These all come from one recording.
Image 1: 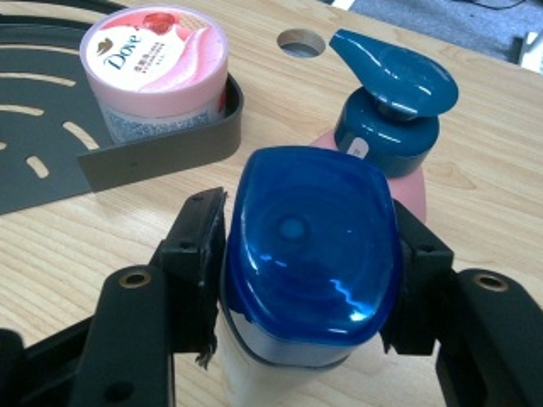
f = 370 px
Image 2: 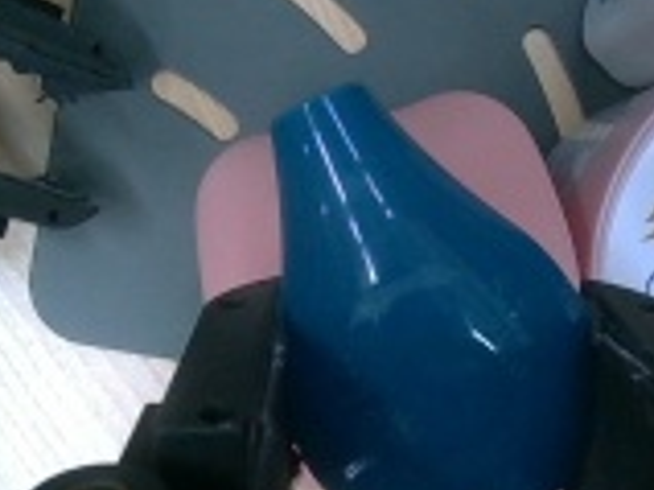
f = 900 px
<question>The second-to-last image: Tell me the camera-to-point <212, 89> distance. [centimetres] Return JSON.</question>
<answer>{"result_cm": 23.7}</answer>
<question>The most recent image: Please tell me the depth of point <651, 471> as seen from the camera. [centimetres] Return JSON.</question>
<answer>{"result_cm": 8.2}</answer>
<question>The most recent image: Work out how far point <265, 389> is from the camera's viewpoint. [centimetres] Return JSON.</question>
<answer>{"result_cm": 8.3}</answer>
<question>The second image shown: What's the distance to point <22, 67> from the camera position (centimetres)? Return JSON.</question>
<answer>{"result_cm": 21.2}</answer>
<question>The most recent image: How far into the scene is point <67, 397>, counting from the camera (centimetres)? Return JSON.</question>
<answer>{"result_cm": 23.7}</answer>
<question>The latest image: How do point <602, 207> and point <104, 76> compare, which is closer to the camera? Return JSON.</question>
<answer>{"result": "point <602, 207>"}</answer>
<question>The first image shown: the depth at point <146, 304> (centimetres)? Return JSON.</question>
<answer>{"result_cm": 6.7}</answer>
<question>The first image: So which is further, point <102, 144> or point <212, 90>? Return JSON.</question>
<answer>{"result": "point <102, 144>"}</answer>
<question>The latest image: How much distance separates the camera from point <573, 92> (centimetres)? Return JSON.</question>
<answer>{"result_cm": 24.1}</answer>
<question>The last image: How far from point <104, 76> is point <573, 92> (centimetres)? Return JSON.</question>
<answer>{"result_cm": 12.1}</answer>
